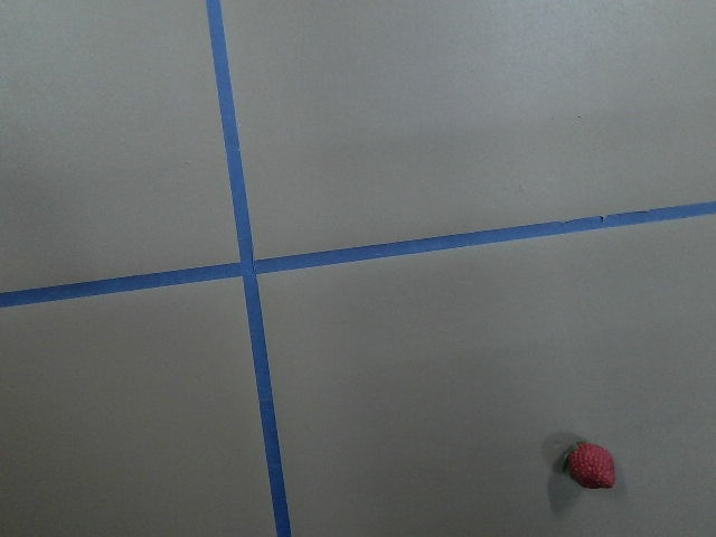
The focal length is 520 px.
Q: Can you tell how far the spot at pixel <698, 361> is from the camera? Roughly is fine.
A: 40 cm, roughly.
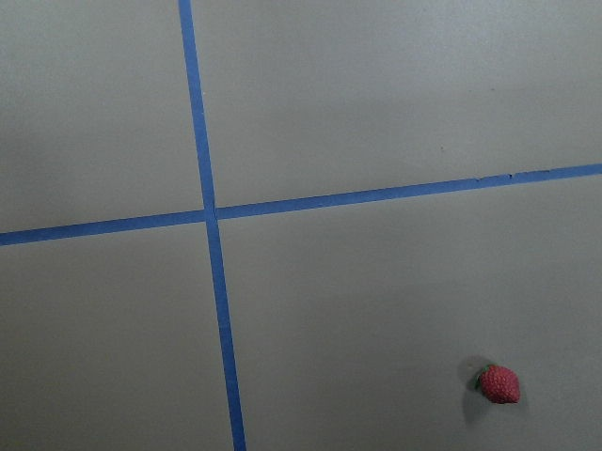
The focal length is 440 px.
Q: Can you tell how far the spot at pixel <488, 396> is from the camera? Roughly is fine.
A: 37 cm, roughly.
